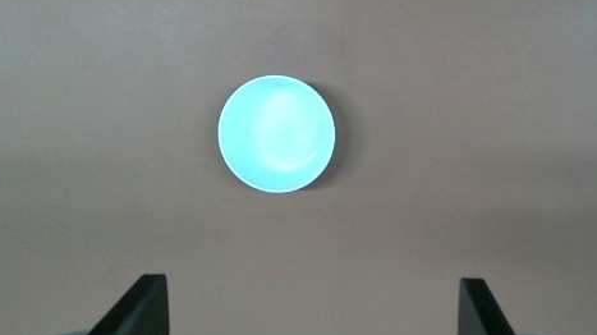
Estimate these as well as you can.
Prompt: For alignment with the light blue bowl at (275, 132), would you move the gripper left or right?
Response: left

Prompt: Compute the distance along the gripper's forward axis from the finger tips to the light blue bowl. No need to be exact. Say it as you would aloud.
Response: thirty-eight centimetres

